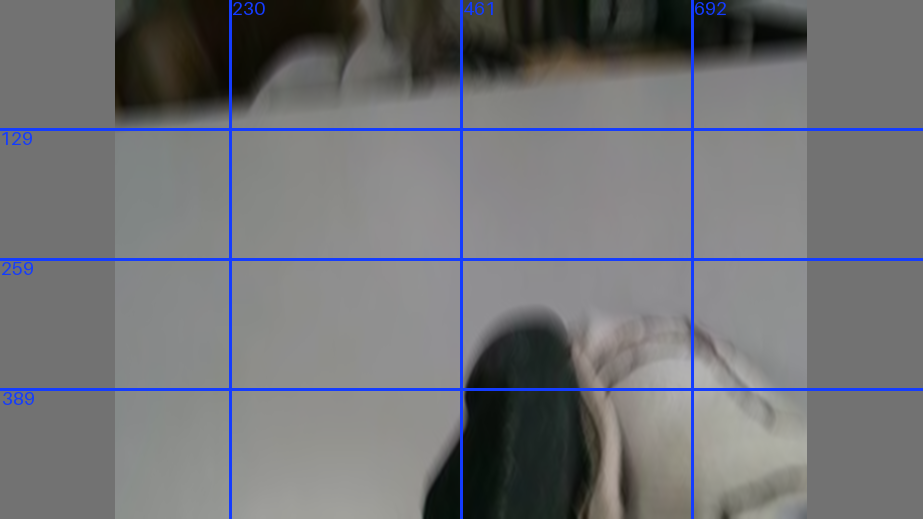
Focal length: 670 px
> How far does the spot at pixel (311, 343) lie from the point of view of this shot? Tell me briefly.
The camera is 33.3 cm from the spot at pixel (311, 343).
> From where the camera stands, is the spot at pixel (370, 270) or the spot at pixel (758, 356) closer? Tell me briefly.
It's the spot at pixel (758, 356).
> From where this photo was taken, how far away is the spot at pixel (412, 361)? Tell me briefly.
It's 30.9 cm away.
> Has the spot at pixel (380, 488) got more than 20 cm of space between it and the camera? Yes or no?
Yes
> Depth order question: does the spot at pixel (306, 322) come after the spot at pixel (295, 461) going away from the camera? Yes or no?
Yes
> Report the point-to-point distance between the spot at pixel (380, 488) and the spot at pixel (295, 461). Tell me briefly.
3.9 cm or so.
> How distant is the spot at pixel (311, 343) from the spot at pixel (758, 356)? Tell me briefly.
Somewhere around 21.1 cm.
